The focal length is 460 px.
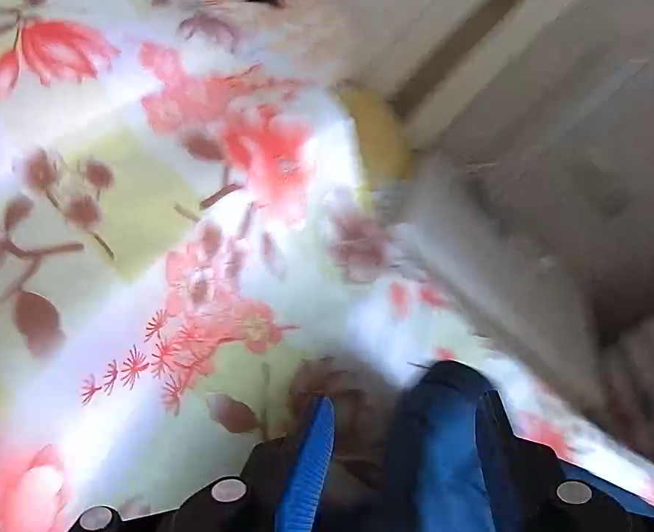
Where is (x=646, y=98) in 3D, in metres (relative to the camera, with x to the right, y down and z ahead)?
(0.652, -0.373, 0.745)

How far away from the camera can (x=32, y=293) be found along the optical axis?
122mm

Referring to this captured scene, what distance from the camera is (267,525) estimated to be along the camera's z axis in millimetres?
72

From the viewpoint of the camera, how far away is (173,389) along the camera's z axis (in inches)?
6.79

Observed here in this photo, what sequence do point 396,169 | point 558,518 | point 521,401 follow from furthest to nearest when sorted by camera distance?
point 396,169 > point 521,401 > point 558,518

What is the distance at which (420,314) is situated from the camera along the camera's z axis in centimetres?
29.5

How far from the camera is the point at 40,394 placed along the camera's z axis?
0.120 m

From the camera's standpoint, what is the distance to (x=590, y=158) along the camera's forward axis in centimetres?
86.0

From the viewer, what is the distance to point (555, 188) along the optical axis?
0.920 meters

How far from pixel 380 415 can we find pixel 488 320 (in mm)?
497

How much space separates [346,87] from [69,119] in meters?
0.756

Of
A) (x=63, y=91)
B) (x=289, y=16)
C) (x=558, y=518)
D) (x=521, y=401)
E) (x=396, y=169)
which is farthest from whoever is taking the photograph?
(x=396, y=169)

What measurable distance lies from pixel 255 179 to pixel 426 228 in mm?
526

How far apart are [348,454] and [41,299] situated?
0.483 feet

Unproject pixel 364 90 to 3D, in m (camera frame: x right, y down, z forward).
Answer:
(0.066, -0.358, 0.885)

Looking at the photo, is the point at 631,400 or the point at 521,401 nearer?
the point at 521,401

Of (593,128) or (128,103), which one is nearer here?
(128,103)

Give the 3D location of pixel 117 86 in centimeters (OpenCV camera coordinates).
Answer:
(-9.8, -8.1, 18.1)

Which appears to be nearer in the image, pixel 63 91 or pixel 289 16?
pixel 63 91

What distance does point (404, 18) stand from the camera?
0.809 metres

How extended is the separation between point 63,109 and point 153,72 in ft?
0.194

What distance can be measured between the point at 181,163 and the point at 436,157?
0.806 meters

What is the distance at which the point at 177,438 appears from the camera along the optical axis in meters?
0.162
